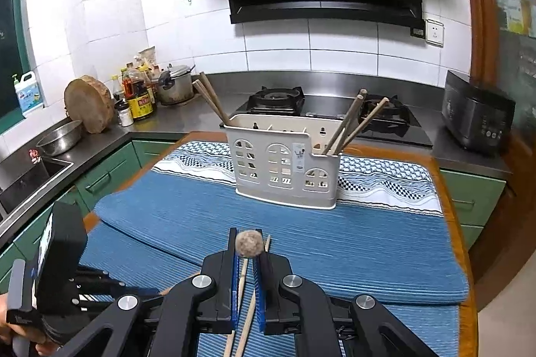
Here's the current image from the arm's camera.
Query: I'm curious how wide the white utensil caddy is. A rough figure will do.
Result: 18cm.
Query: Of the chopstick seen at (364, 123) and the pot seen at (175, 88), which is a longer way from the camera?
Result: The pot.
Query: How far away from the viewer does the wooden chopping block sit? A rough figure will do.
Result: 91cm.
